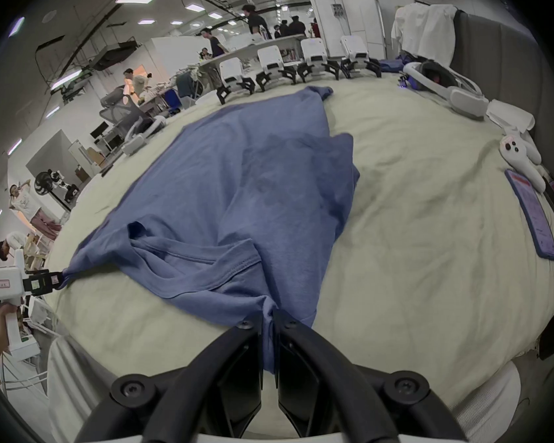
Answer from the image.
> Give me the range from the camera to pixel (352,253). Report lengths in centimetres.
~14.9 centimetres
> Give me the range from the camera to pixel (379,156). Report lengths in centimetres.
~21.7 centimetres
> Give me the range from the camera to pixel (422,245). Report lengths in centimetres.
~13.4 centimetres
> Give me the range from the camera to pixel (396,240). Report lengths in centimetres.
~14.4 centimetres
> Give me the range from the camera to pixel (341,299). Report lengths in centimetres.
~12.7 centimetres
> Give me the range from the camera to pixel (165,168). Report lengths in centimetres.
~36.0 centimetres
